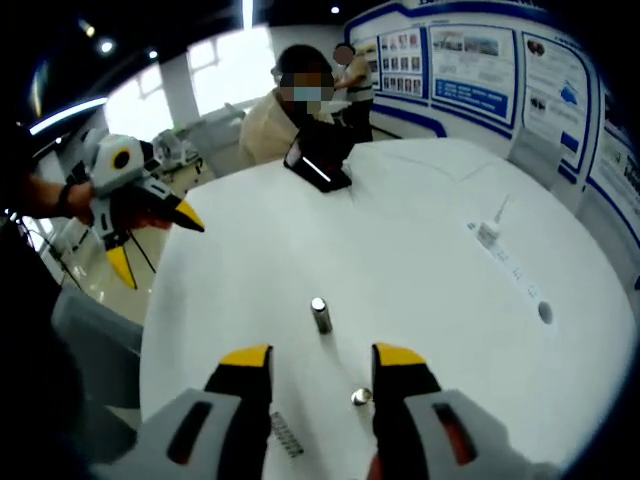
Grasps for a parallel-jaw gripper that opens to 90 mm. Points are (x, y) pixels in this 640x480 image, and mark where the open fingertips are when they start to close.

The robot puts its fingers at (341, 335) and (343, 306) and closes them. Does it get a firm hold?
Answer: No

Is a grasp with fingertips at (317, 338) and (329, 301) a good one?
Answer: Yes

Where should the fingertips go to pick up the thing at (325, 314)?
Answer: [[303, 323], [339, 315]]

